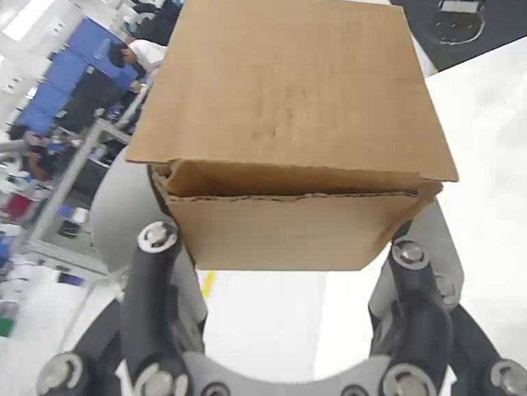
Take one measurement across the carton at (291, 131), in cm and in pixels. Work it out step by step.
True size ≈ 8.0 cm
Endpoints: (137, 128), (444, 135)
Apparent size = √((444 − 137)² + (135 − 128)²) = 307 px
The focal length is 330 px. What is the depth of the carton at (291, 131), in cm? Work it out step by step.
Depth = focal length × true size ÷ apparent size = 330 × 8.0 ÷ 307 = 8.6 cm
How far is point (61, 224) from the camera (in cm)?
268.4
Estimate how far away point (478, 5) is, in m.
0.366
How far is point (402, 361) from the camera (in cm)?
6.8
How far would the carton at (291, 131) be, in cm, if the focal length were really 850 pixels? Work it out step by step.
Depth = focal length × true size ÷ apparent size = 850 × 8.0 ÷ 307 = 22.1 cm
